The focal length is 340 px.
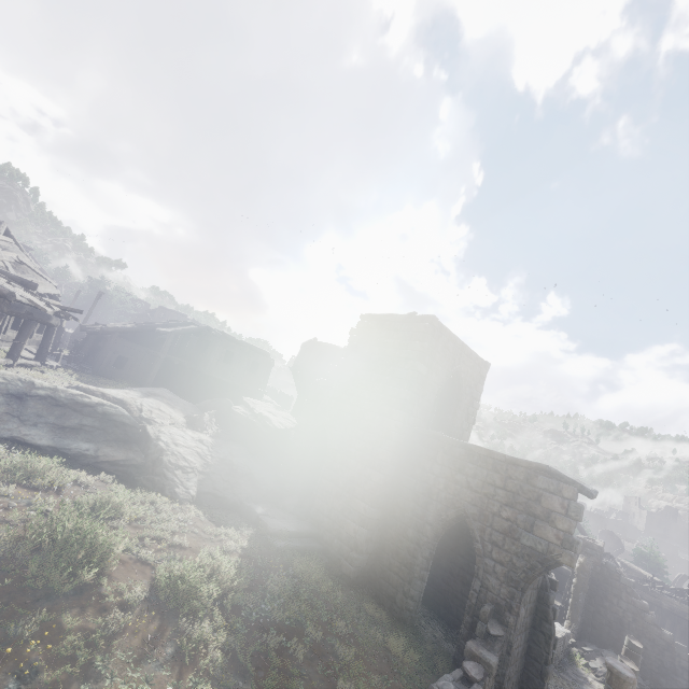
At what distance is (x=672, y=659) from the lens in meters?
17.6

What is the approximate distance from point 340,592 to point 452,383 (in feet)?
31.6

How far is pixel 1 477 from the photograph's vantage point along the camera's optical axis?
340 inches

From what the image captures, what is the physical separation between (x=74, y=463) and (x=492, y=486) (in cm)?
1388

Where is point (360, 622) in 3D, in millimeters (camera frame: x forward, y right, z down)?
(10094, 457, 8154)

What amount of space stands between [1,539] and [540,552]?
12.7 metres

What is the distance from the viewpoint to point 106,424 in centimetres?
1294

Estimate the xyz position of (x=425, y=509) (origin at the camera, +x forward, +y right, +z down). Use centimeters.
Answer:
(1254, 296, 601)

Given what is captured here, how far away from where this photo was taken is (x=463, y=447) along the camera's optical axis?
1248cm

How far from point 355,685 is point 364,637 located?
1845 mm

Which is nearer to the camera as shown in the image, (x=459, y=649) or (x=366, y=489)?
(x=459, y=649)

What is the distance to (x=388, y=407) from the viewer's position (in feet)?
46.1

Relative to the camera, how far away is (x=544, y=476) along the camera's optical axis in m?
10.5

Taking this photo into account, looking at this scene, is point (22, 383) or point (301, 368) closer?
point (22, 383)

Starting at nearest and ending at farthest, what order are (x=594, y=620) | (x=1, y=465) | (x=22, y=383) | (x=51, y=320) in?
(x=1, y=465)
(x=22, y=383)
(x=51, y=320)
(x=594, y=620)

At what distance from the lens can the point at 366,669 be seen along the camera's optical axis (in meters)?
8.30

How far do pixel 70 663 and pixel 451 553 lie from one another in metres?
13.1

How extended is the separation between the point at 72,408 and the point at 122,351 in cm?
1295

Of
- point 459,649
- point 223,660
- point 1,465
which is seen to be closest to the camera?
point 223,660

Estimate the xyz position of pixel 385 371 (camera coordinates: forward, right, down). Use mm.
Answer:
(14875, 1790, 1185)

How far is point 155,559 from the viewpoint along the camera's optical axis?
8344mm

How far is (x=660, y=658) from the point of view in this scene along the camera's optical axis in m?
17.9

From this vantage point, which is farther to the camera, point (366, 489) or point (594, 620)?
point (594, 620)
